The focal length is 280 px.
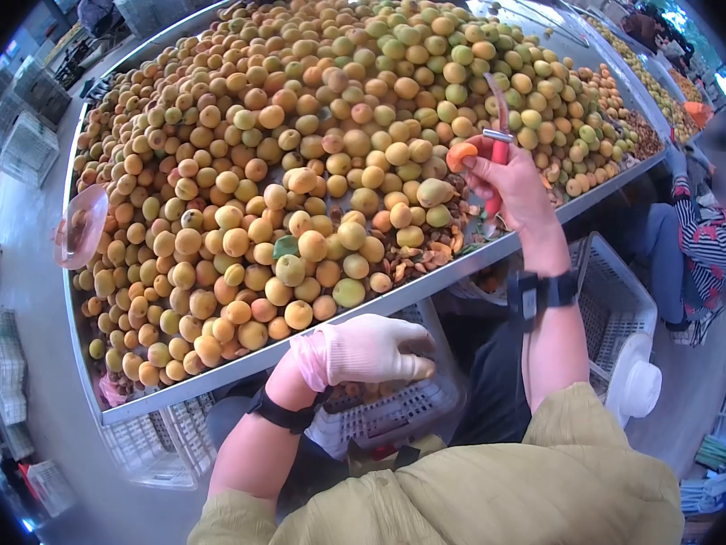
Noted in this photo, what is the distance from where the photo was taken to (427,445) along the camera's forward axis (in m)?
0.436

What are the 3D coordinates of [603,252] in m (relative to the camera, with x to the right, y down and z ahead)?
(0.751, -0.066, 0.630)

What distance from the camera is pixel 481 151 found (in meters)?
0.279

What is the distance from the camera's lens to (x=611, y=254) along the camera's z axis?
628 millimetres

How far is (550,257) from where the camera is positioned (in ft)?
0.840

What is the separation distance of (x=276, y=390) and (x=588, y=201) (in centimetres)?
61.8

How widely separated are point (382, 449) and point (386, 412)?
164 millimetres

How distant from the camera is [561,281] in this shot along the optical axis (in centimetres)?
25.2

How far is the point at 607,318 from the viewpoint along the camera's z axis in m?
0.843

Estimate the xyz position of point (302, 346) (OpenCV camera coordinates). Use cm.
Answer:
(-5.7, 6.9, 25.1)

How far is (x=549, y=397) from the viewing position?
0.835 feet

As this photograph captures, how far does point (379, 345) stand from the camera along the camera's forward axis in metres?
0.263

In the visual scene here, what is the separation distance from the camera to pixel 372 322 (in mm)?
282

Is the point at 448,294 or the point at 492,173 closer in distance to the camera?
the point at 492,173

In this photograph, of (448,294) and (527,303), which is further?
(448,294)

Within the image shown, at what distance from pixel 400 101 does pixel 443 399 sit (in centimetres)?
63.5

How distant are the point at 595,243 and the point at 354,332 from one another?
0.778 meters

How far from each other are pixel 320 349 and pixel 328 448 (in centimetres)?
43.5

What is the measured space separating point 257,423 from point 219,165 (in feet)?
1.256

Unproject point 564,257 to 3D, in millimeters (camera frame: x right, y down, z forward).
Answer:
(224, -17, 252)
